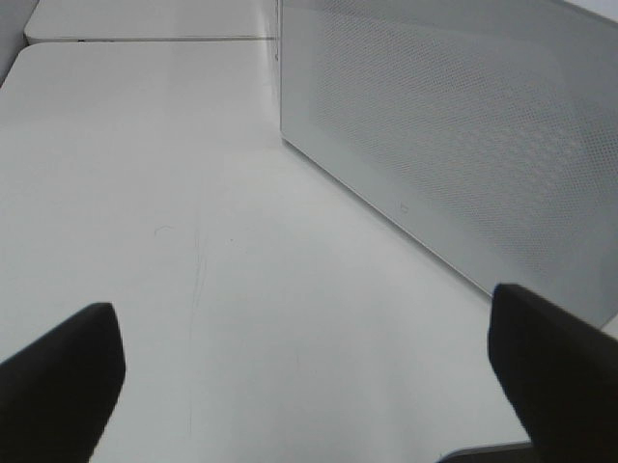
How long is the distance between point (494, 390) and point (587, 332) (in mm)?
307

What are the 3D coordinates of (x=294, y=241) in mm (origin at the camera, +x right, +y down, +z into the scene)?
(-12, 30, 450)

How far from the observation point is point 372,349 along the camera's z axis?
38.1 cm

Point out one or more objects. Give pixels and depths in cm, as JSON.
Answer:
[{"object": "perforated door panel", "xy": [463, 124], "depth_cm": 34.1}]

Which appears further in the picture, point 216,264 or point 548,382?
point 216,264

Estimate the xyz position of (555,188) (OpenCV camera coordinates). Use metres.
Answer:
(0.160, -0.014, 0.310)

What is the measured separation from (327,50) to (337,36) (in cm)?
2.0

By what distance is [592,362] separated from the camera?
8.3 centimetres

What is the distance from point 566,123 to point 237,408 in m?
0.288

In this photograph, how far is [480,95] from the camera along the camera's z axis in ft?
1.049

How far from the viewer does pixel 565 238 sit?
1.055 ft

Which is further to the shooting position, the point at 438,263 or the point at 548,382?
the point at 438,263

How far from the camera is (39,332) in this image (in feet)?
1.239

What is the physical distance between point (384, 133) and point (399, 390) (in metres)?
0.206

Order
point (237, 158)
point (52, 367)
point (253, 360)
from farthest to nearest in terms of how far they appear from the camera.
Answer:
point (237, 158), point (253, 360), point (52, 367)

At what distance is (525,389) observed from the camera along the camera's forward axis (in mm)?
106

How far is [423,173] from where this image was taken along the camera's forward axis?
396 mm

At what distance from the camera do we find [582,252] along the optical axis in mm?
316
